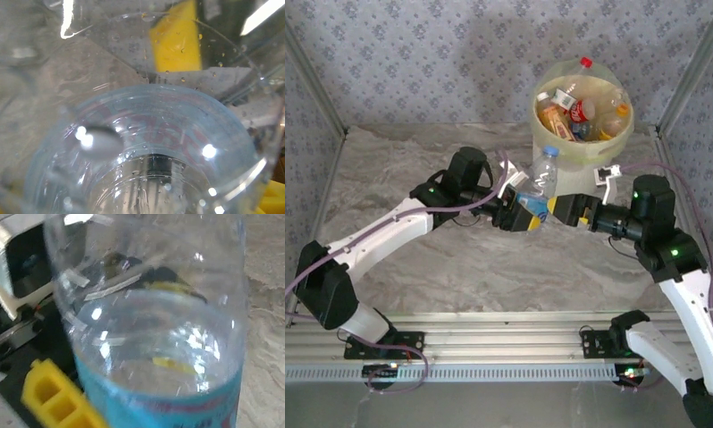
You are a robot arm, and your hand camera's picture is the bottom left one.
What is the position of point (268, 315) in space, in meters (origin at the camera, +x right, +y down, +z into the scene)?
(0.172, -0.009, 0.468)

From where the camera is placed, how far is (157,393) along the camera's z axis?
0.383ft

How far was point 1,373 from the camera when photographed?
155 millimetres

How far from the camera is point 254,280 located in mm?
506

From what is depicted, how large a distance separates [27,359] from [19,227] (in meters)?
0.060

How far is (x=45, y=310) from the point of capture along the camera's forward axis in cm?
17.3

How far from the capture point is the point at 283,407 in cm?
40.7

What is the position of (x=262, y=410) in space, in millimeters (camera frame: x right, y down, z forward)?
(148, 110, 427)

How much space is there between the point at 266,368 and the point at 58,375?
0.354 m

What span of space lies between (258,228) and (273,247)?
0.172 feet

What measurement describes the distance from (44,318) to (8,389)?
42 mm

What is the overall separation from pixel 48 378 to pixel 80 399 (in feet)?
0.059

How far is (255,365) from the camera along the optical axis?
0.456 meters

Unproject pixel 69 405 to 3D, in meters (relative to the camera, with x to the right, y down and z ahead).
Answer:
(-0.031, 0.036, 0.146)

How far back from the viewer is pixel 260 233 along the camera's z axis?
53.0 centimetres

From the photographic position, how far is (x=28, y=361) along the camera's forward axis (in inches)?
6.09

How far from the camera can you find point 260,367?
44.9cm

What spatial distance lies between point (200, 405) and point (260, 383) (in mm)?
350
